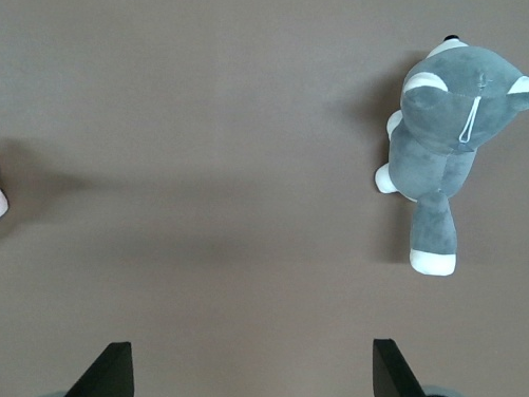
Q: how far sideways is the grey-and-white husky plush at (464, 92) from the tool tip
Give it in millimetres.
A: right by 192mm
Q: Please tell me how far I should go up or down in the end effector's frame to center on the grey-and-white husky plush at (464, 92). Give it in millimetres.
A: up by 136mm
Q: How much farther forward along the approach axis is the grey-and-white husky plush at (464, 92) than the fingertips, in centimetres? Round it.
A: 25cm
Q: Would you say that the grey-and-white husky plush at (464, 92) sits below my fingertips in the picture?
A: no
